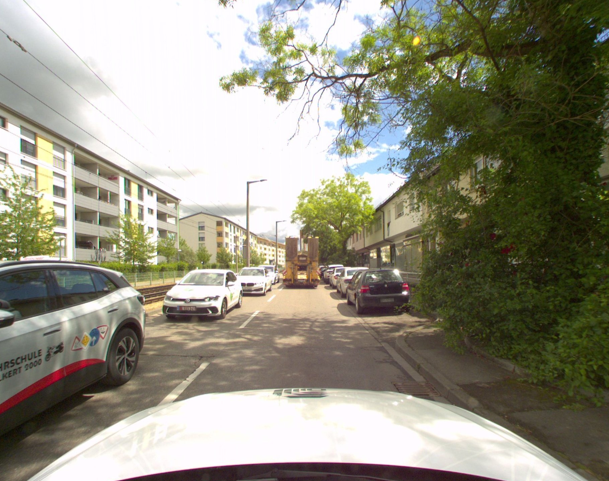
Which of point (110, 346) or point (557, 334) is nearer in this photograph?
point (557, 334)

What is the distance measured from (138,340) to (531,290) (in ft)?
18.9

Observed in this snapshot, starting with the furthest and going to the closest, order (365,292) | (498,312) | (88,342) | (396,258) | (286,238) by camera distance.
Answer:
1. (396,258)
2. (286,238)
3. (365,292)
4. (498,312)
5. (88,342)

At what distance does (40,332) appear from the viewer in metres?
2.77

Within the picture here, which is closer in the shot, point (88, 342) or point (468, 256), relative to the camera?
point (88, 342)

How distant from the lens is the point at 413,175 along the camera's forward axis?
19.0 feet

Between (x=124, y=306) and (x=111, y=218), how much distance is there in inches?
1626

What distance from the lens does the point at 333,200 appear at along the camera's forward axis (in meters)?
30.5

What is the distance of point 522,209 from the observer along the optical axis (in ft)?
14.3

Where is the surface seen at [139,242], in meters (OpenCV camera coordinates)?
(-18.65, 0.21, 36.25)

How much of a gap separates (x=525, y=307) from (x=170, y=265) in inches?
1941

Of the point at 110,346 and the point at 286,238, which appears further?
the point at 286,238

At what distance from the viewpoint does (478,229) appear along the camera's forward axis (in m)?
5.69

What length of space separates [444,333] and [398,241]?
25183 millimetres

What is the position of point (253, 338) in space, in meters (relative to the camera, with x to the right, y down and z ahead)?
(-1.11, 2.07, 6.79)

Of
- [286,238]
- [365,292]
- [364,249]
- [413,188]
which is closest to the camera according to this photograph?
[413,188]

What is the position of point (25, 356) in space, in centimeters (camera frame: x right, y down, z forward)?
(-232, 95, 257)

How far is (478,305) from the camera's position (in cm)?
514

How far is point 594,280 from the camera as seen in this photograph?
407 cm

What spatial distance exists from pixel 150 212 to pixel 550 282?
5115 centimetres

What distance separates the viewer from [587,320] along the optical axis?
3.39 m

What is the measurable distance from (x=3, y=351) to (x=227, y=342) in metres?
4.22

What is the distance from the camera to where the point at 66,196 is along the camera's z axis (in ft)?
101
